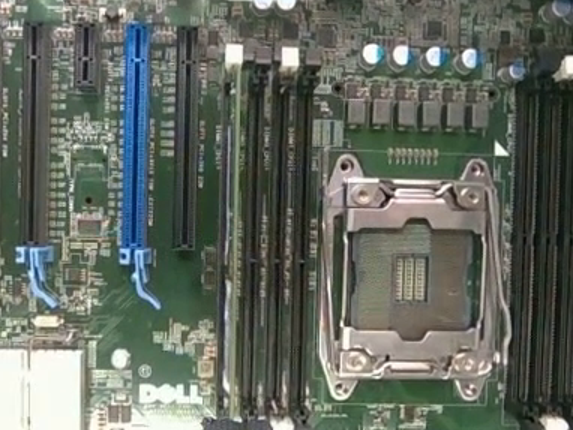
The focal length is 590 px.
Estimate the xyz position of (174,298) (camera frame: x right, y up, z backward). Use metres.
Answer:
(-0.047, -0.035, -0.241)

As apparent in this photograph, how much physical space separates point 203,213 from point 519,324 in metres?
0.142

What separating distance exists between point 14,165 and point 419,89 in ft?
0.564

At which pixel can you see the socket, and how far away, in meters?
(411,273), 0.255 meters

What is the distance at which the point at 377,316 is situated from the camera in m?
0.251

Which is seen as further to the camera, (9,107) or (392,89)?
(392,89)

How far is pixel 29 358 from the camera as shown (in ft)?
0.735

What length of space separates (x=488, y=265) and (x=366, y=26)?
11.4 centimetres

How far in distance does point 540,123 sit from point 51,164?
8.09 inches

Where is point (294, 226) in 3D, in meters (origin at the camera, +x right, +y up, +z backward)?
(0.003, -0.005, -0.249)

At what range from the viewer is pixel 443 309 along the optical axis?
256 mm

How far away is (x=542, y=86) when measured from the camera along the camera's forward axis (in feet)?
0.844

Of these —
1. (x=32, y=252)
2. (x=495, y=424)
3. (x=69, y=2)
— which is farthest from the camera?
(x=495, y=424)

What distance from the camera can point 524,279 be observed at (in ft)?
0.860

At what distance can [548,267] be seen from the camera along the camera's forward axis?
0.264m

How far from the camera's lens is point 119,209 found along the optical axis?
9.43 inches

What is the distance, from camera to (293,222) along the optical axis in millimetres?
249
